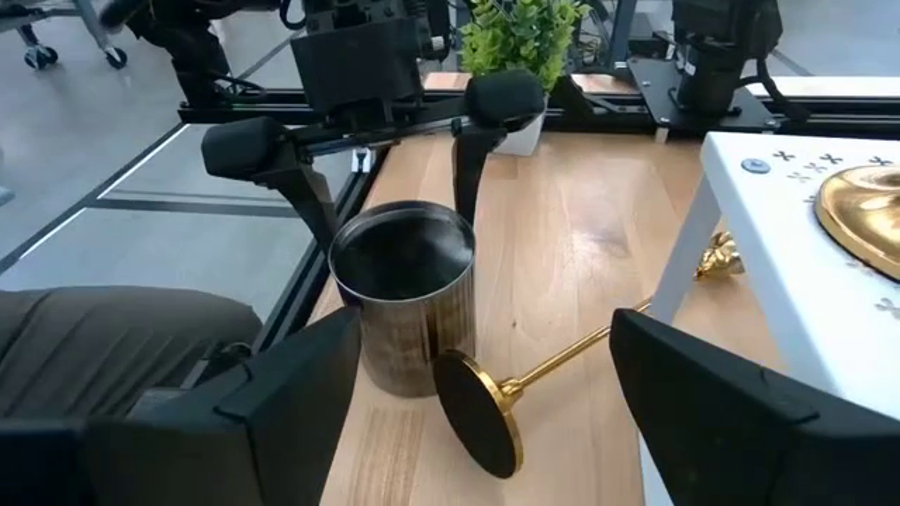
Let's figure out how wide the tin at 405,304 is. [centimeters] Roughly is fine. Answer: 6
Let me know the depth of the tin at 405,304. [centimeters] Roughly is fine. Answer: 21
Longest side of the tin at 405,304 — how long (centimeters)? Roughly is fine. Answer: 11
